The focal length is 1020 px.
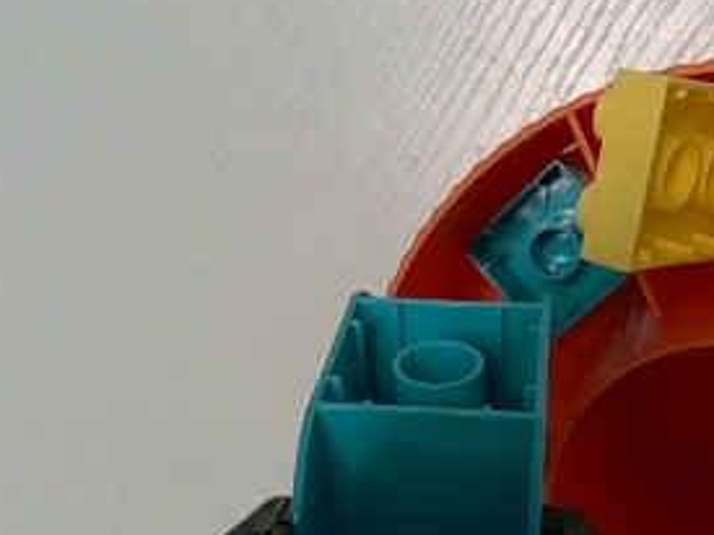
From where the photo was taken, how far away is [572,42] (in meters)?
0.278

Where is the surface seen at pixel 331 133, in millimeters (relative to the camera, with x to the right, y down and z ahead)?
(-7, -38, 304)

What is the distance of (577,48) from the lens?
27.7cm

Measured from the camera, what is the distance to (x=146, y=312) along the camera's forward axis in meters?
0.335

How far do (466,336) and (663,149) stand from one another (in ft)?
0.146

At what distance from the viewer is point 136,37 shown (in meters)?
0.320

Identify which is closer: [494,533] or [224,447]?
[494,533]

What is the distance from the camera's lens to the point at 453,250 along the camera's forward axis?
210 millimetres

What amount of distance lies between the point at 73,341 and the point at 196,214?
0.064 meters

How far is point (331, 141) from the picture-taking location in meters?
0.305

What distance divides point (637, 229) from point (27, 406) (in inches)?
10.04

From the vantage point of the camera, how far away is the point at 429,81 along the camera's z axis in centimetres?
29.2

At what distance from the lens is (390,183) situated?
0.301 meters

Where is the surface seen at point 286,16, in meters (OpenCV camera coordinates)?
(-0.019, -0.070, 0.303)

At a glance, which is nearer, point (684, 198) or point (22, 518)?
point (684, 198)

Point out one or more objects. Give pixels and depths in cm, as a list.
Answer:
- smaller cyan brick (551, 248): 20.5 cm

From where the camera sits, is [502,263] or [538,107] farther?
[538,107]

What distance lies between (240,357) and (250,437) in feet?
0.088
